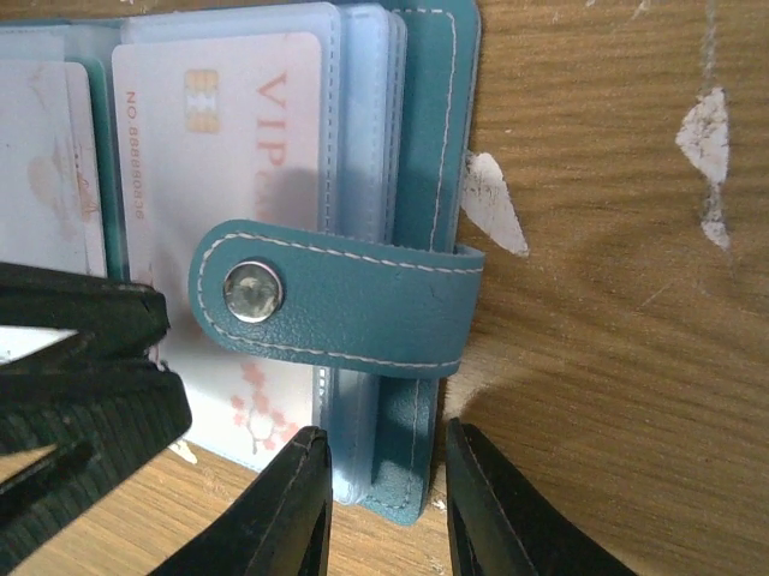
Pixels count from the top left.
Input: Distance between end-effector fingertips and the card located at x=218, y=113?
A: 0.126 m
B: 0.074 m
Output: B
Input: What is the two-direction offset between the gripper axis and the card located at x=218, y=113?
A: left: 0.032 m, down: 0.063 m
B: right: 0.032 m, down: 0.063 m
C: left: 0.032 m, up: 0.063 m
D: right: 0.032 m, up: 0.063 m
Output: C
